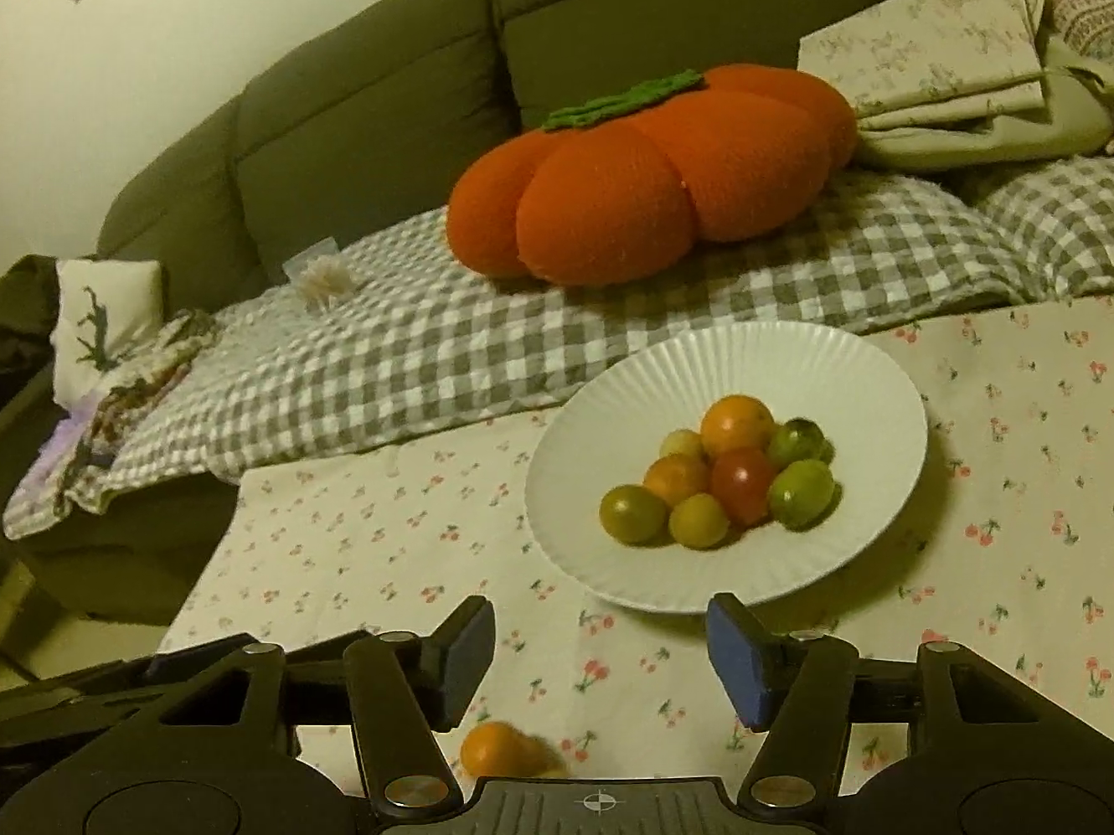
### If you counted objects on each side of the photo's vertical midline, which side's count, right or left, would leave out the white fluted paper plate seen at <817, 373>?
Left

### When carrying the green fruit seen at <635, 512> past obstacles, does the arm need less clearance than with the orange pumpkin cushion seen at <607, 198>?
Yes

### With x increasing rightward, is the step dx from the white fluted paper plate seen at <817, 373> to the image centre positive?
No

